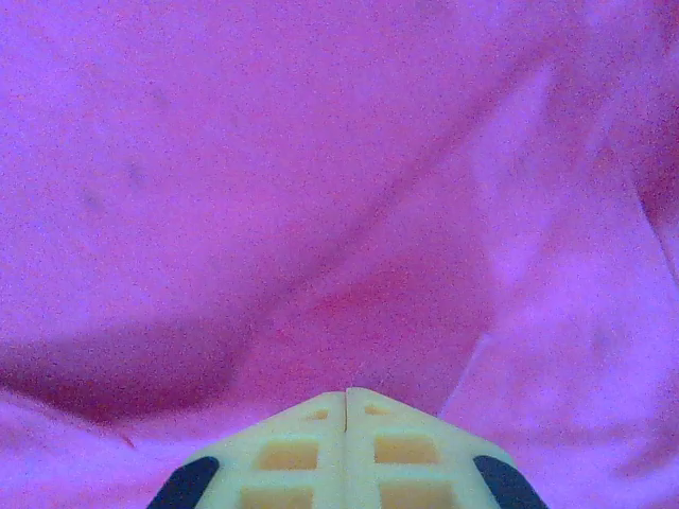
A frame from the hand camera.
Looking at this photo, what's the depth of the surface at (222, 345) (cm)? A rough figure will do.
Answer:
17cm
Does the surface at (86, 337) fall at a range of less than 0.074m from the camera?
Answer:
No
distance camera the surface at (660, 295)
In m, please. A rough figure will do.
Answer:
0.17m
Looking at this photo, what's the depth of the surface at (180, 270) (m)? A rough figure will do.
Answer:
0.17m
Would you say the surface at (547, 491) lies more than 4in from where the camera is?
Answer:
Yes
